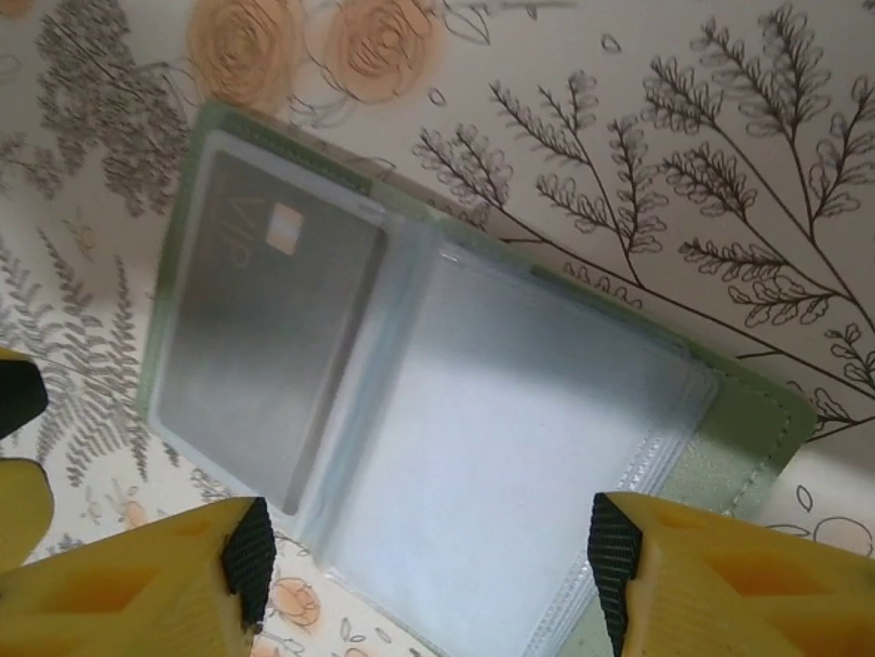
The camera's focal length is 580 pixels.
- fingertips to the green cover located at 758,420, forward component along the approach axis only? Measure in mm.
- 17 mm
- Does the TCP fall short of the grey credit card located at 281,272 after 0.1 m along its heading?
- No
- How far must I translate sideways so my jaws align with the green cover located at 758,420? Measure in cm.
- 6.1 cm right
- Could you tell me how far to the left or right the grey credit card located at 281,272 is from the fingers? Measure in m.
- 0.037 m left
